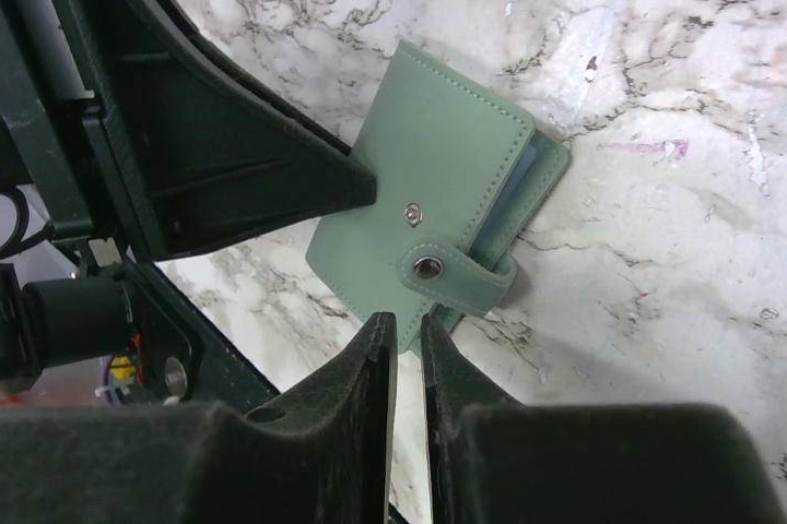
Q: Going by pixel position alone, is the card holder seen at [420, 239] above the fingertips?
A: yes
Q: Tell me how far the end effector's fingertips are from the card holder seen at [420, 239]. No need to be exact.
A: 3 cm
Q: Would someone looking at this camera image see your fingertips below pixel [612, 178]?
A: yes
